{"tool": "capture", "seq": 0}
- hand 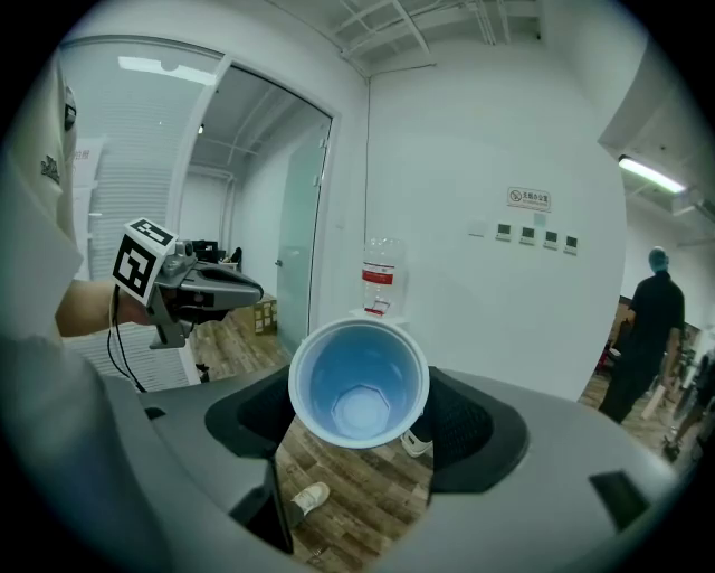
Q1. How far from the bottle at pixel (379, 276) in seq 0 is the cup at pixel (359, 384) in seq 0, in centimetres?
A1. 79.5

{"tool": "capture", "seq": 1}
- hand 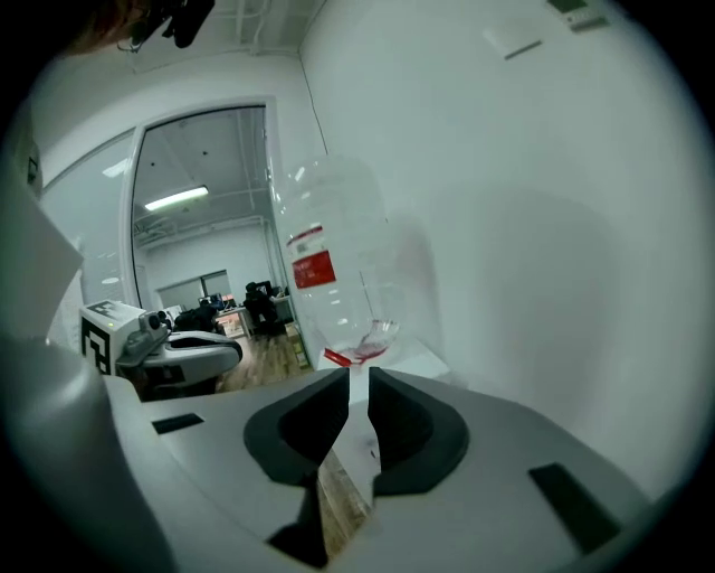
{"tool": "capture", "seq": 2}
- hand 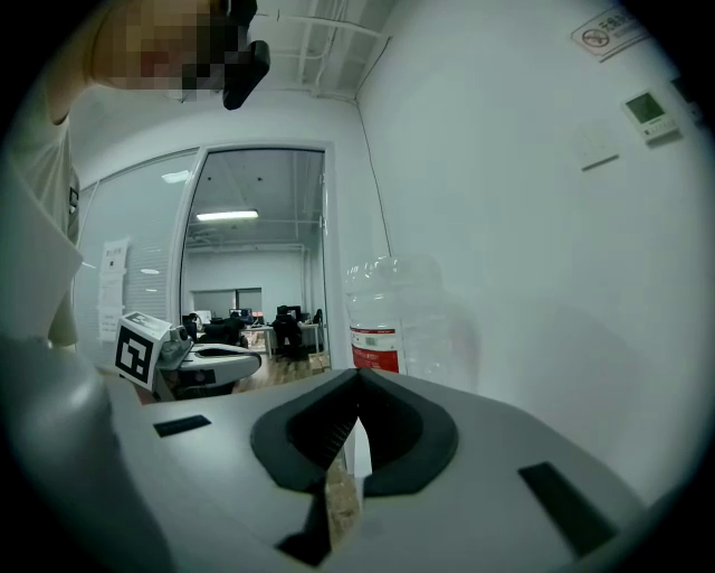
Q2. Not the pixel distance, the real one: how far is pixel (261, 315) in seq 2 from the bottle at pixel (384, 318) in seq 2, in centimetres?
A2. 452.5

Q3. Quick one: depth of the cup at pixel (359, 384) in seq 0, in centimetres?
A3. 9.9

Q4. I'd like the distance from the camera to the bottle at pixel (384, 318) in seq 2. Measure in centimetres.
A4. 31.8

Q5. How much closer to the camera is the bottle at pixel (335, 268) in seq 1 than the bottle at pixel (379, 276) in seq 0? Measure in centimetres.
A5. 58.7

